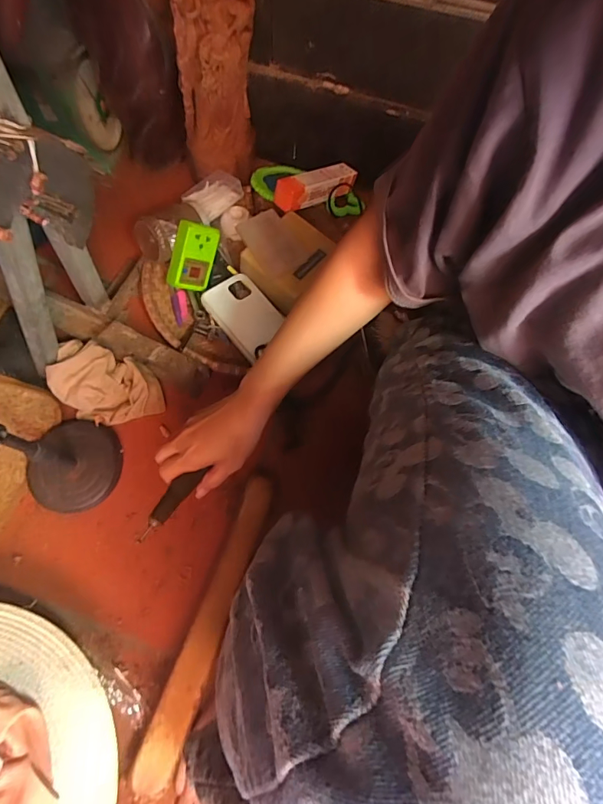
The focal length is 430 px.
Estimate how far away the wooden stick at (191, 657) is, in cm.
48.3
